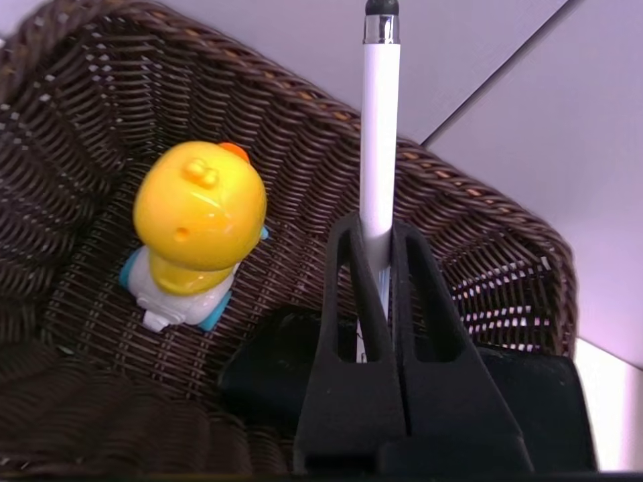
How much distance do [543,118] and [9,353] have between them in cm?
26.6

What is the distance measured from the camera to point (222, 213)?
15.7cm

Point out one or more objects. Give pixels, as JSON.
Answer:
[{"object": "pen", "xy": [378, 133]}]

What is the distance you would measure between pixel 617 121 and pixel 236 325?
224 millimetres

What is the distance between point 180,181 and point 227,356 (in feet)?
0.45

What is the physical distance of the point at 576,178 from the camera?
8.39 inches

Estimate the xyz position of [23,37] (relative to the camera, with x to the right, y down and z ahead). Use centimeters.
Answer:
(-12.0, -8.2, 17.9)

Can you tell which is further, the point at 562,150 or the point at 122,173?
the point at 122,173

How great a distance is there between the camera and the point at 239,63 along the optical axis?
0.20 m

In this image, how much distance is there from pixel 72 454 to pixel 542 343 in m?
0.22

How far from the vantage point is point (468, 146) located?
0.22 meters

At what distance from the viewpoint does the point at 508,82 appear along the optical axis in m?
0.18

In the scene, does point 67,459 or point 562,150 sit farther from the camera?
point 562,150

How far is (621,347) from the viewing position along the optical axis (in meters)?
0.36

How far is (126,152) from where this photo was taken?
0.26 metres

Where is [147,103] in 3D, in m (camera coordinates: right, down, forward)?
(-0.095, -0.075, 0.240)

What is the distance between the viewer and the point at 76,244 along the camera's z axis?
0.826 feet

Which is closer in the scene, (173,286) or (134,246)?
(173,286)
